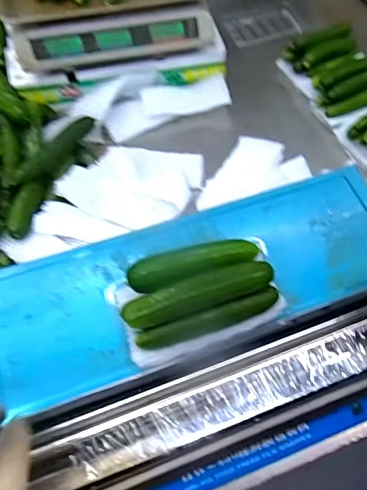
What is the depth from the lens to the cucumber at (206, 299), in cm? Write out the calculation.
Opposite edges: (124, 321), (272, 268)
Actual size parallel to the image plane ≈ 14.9 cm
Size in pixels = √((272 − 124)² + (321 − 268)²) = 157 px
Focal length ≈ 440 px
Depth = focal length × actual size / size in pixels = 440 × 14.9 / 157 = 41.8 cm
